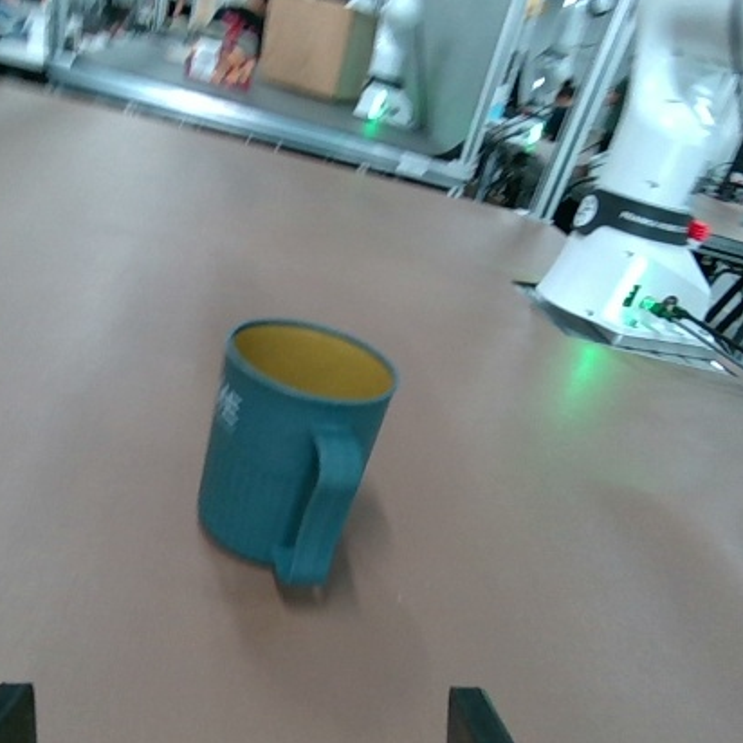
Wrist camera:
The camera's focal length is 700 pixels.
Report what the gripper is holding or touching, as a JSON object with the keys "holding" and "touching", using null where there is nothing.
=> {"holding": null, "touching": null}
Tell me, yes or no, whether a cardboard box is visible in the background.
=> Yes, near the top.
How far forward, along the gripper's axis, is the cup near (293,457) from the tips of the jaws (centimeters)? No need to be exact.
=> 14 centimeters.
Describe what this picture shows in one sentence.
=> A teal mug with a yellow interior stands on a brownish tabletop, with a white robot arm's base at the right and a cluttered workspace in the background.
